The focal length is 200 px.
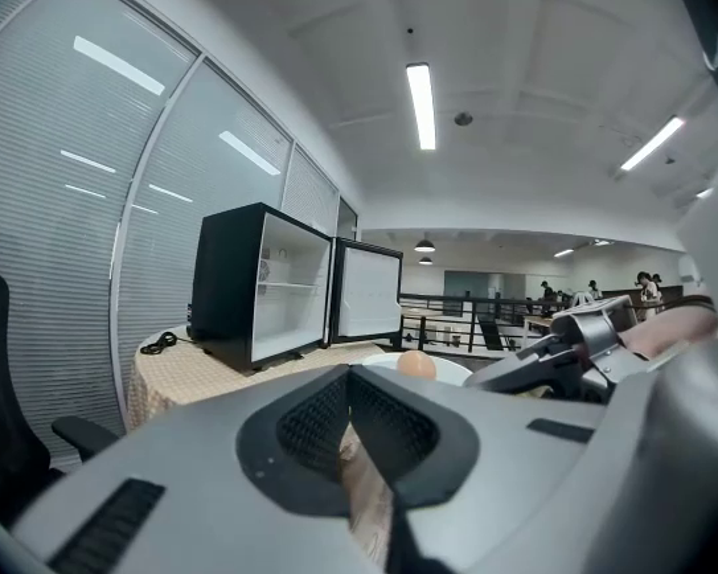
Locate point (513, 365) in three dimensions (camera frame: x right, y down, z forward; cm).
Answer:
(13.8, 7.2, 15.2)

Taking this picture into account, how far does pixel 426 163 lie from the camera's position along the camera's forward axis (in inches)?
123.52

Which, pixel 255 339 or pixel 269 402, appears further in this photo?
pixel 255 339

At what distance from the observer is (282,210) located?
1.58 meters

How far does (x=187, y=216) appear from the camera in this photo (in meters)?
0.83

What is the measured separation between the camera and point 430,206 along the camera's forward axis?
10.398ft

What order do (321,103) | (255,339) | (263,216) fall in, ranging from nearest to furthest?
(263,216), (255,339), (321,103)

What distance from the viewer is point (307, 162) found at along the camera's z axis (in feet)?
6.04

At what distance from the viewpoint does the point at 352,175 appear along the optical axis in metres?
2.93

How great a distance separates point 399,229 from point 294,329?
9.747 ft

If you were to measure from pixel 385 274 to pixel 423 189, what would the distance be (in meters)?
2.89

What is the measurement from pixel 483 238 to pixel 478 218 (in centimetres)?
211.1

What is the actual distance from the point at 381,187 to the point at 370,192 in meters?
0.22

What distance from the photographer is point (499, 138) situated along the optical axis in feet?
7.58

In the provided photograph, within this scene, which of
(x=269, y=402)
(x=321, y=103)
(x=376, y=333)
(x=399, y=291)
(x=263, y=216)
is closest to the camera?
(x=269, y=402)

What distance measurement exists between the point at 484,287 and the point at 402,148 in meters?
3.88

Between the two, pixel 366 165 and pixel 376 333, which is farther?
pixel 366 165

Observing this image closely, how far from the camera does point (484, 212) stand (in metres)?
2.92

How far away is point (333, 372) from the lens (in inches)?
3.99

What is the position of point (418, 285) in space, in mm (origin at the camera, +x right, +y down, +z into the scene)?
(1578, -42, 5233)

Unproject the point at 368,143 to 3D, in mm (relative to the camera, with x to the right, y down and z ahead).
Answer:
(188, -2341, 2803)

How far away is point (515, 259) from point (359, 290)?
5425 millimetres
